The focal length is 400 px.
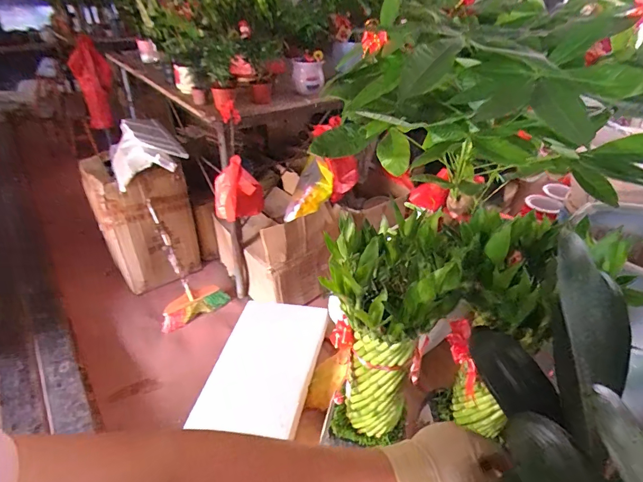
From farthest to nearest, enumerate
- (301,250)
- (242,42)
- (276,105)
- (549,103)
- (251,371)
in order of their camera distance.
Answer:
(301,250)
(276,105)
(242,42)
(251,371)
(549,103)

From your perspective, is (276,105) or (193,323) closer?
(276,105)

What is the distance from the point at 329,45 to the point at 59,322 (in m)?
1.793

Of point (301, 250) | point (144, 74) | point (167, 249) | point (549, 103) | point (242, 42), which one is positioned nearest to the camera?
point (549, 103)

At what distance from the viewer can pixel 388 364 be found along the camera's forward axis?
0.495 m

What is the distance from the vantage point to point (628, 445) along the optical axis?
0.239 meters

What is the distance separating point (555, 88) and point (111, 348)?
2196mm

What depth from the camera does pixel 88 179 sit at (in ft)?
6.260

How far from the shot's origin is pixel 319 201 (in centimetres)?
190.3

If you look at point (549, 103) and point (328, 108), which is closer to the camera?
point (549, 103)

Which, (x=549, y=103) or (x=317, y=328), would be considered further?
(x=317, y=328)

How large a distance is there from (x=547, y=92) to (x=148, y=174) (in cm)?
201.0

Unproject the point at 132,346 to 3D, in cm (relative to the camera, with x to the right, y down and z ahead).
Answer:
(-96.1, 54.1, 204.0)

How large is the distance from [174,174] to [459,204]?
5.648 ft

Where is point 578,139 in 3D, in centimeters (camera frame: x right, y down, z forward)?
(35.1, -13.9, 54.5)

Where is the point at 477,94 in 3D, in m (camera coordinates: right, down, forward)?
(0.188, -0.177, 0.484)

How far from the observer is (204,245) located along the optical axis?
2.311 meters

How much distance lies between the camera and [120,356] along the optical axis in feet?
6.678

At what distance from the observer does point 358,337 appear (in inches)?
19.78

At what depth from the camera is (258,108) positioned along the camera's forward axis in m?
1.671

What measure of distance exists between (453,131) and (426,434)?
380 mm

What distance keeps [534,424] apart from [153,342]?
2.032 m

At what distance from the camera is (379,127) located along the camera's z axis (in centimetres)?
58.3
